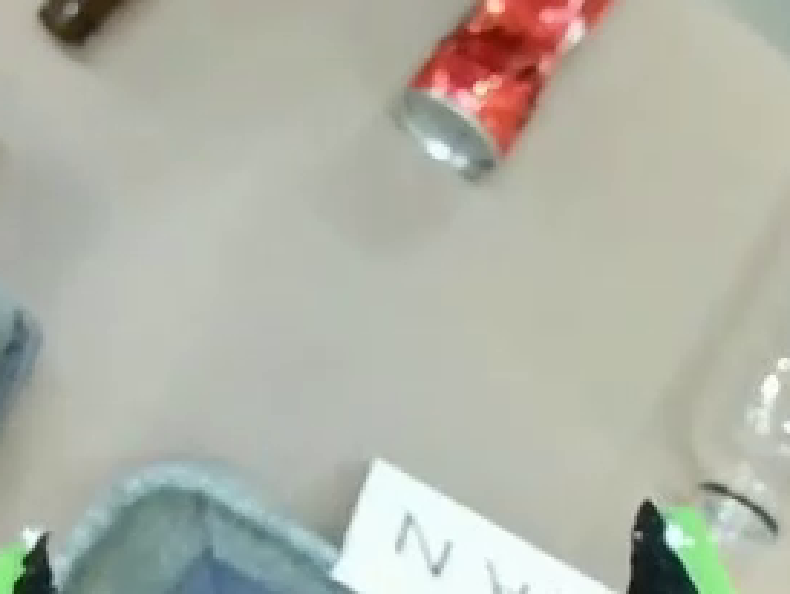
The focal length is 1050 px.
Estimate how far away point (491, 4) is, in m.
0.438
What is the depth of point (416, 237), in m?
0.457
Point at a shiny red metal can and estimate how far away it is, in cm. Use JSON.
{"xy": [465, 108], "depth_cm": 42.4}
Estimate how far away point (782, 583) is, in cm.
44.9
